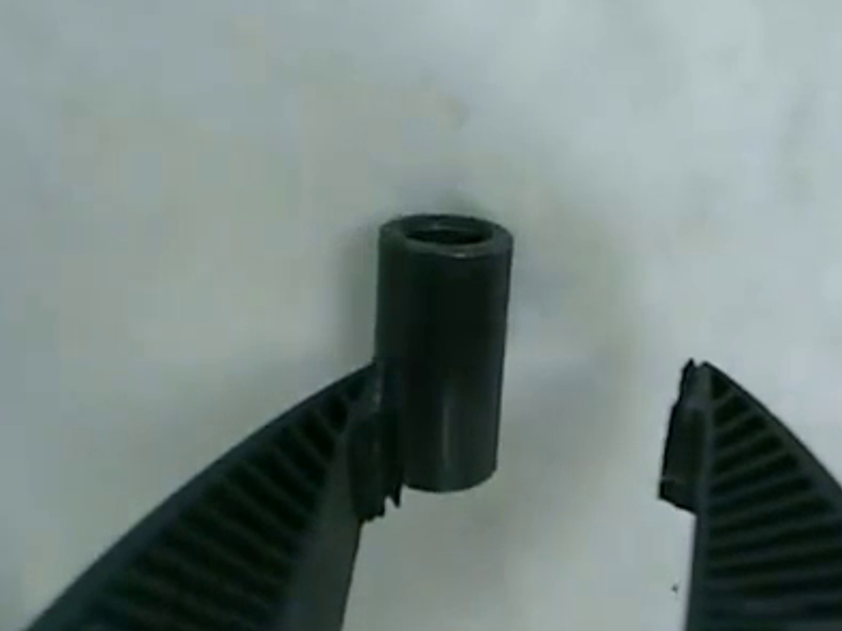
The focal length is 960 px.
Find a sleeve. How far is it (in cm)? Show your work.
Pixel: (449, 351)
Endpoints: (435, 491), (447, 215)
Size in pixels = √((447 − 435)² + (491 − 215)²) = 276 px
Actual size ≈ 3.9 cm
Depth = focal length × actual size ÷ size in pixels = 960 × 3.9 ÷ 276 = 13.6 cm
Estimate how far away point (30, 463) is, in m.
0.170
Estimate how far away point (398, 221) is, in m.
0.141
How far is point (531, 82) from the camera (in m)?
0.136
